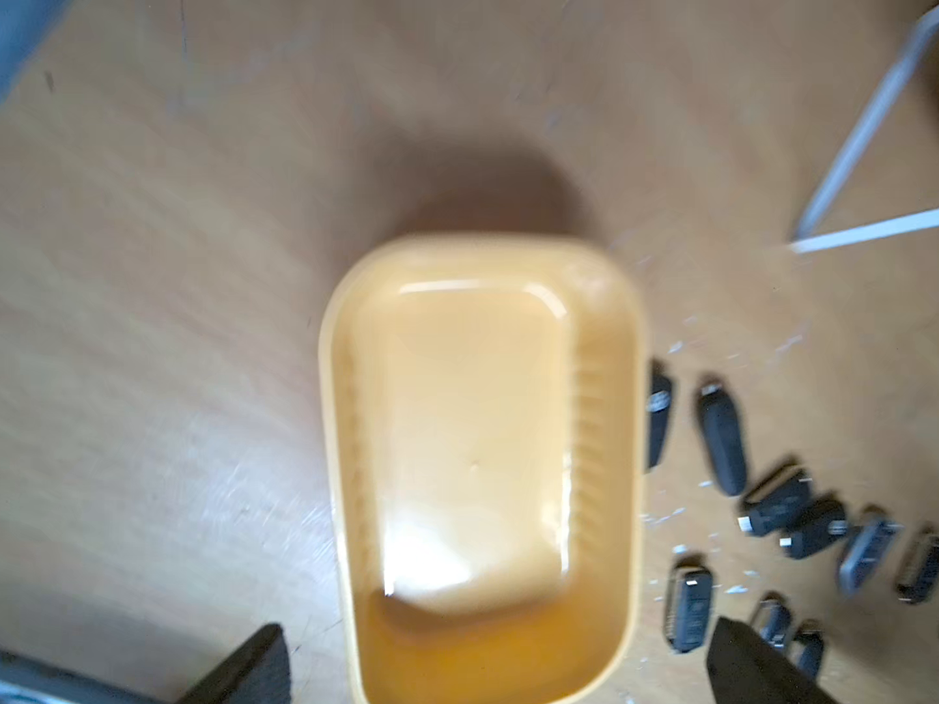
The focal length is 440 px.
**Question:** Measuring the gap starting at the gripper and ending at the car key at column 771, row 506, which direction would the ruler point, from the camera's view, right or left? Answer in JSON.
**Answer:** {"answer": "right"}

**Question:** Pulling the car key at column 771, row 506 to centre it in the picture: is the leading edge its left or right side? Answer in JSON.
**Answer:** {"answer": "left"}

